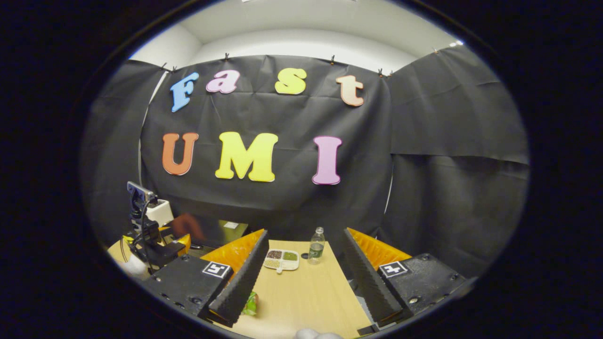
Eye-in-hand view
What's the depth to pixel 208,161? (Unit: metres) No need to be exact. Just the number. 0.75
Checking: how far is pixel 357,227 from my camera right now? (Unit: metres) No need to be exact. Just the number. 0.86
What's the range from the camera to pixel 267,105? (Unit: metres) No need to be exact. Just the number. 0.79
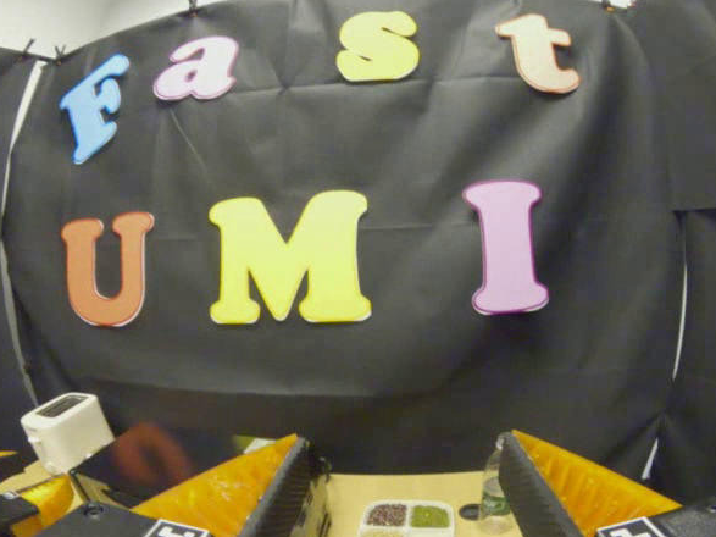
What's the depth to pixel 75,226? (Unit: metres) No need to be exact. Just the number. 0.84
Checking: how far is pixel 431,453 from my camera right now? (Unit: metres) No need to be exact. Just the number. 0.75
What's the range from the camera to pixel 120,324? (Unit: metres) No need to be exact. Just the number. 0.83
